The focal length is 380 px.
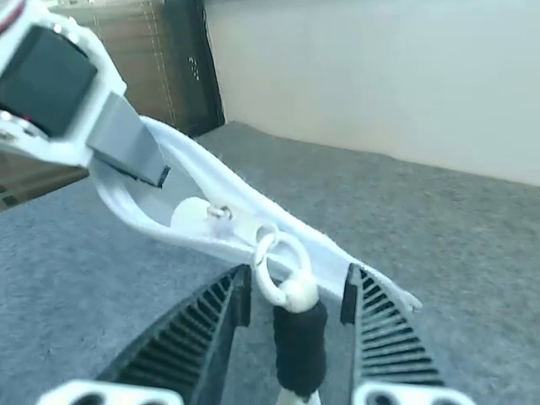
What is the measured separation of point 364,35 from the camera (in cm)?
50.8

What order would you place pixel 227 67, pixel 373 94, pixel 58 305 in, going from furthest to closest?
pixel 227 67
pixel 373 94
pixel 58 305

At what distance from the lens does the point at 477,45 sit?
41.9 cm

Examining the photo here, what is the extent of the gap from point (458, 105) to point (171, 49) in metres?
0.51

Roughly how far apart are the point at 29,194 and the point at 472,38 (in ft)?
2.22

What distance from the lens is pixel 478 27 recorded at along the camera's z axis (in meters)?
0.41

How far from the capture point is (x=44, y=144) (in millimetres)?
143

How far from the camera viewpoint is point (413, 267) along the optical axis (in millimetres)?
327

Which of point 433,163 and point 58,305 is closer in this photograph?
point 58,305

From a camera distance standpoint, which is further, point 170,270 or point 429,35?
point 429,35

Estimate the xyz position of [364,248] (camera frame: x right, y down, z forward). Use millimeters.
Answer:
(78, 43, 358)

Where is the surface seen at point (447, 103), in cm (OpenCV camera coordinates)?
(20.6, -12.3, 47.1)

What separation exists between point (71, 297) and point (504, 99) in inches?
19.20

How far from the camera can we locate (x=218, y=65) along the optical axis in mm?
751

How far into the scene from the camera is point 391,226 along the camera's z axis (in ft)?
1.27

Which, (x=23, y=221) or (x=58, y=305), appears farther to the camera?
(x=23, y=221)

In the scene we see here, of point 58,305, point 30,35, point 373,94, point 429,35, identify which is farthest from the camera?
point 373,94

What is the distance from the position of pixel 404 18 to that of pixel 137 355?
491 mm

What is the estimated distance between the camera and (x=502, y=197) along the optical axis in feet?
1.36

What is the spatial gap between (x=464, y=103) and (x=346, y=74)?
0.566 ft

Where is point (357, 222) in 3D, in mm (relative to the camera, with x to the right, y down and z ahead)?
(80, 21, 399)

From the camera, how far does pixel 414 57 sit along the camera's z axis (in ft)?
1.56

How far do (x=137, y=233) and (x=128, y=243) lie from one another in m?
0.02
